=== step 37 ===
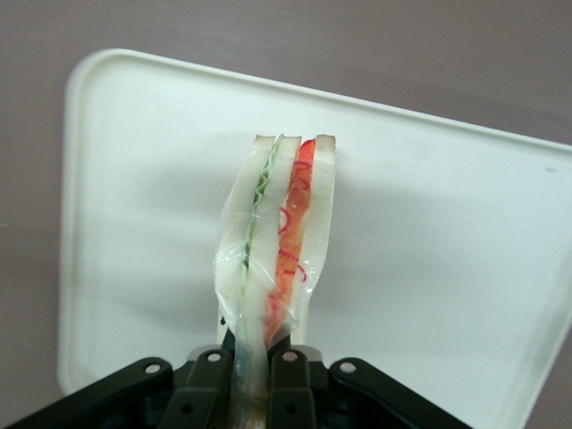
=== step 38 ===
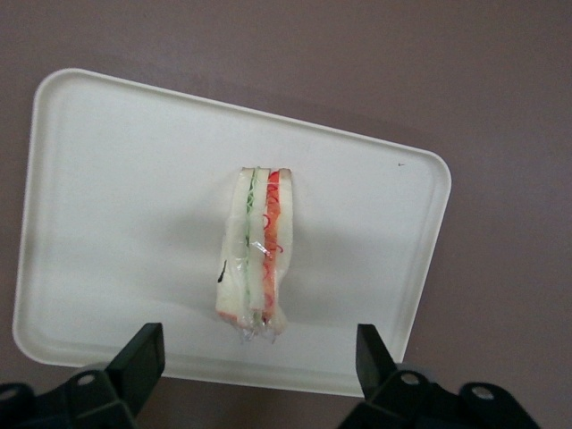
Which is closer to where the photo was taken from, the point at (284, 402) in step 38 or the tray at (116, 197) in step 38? The tray at (116, 197) in step 38.
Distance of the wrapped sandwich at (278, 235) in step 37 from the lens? Around 134mm.
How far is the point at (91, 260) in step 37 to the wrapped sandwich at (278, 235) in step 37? Around 178mm.
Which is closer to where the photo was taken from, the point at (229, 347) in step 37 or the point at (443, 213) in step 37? The point at (229, 347) in step 37.
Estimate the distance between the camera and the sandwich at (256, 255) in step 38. Around 276mm.
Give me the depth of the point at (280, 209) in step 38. Around 286mm.
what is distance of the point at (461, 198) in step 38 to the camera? Around 354mm.
